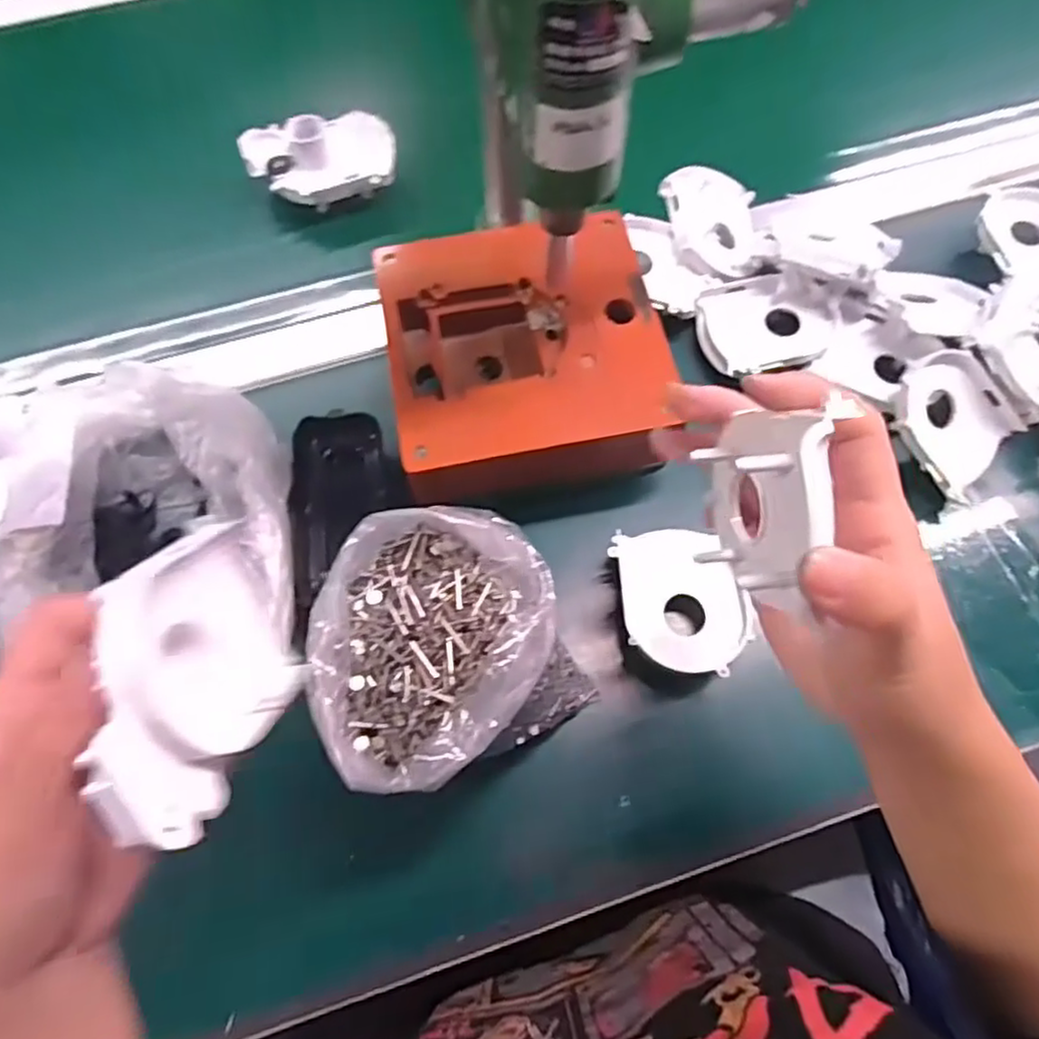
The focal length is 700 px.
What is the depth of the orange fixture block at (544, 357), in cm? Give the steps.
Opposite edges: (390, 383), (667, 339)
True span ~ 16.3 cm
Span in the image = sqrt((667 - 390)**2 + (383 - 339)**2) = 280 px
Depth = focal length * true span / span in the image = 700 * 16.3 / 280 = 40.8 cm
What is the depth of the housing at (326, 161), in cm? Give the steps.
Opposite edges: (249, 175), (394, 134)
True span ~ 10.7 cm
Span in the image = sqrt((394 - 249)**2 + (175 - 134)**2) = 151 px
Depth = focal length * true span / span in the image = 700 * 10.7 / 151 = 49.6 cm
